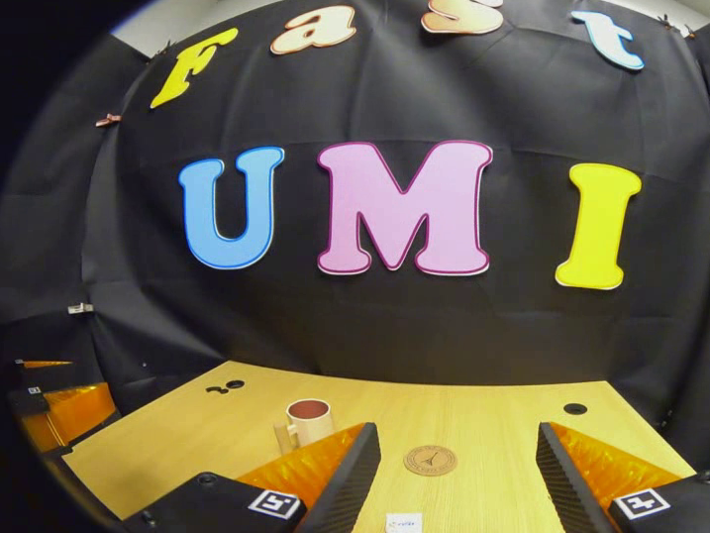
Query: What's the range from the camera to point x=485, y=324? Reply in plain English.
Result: Point x=485, y=324 sits about 636 mm away.
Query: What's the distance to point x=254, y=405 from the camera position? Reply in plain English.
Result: Maybe 671 mm.
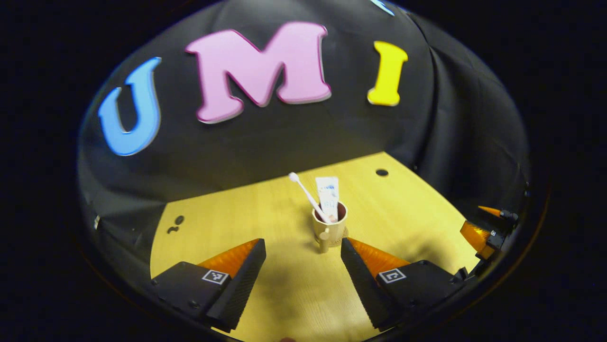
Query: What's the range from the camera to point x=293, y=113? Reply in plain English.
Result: Point x=293, y=113 sits about 385 mm away.
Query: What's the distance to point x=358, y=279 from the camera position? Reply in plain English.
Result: Maybe 78 mm.
